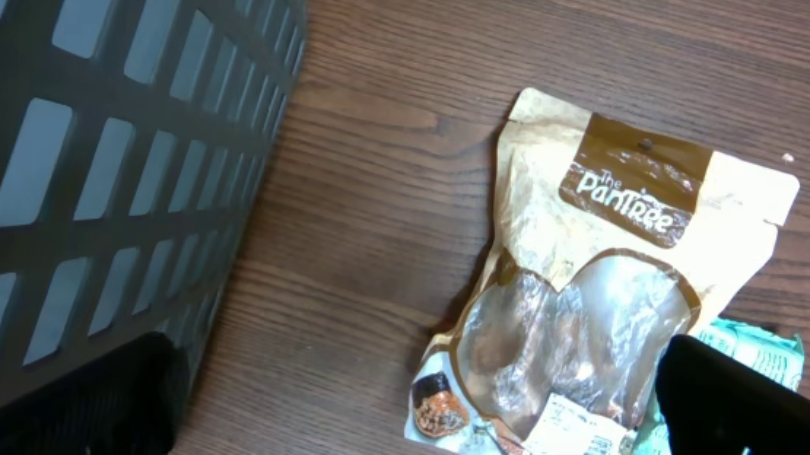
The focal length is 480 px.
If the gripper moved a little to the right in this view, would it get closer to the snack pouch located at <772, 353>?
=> Yes
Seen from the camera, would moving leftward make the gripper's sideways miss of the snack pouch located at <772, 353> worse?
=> Yes
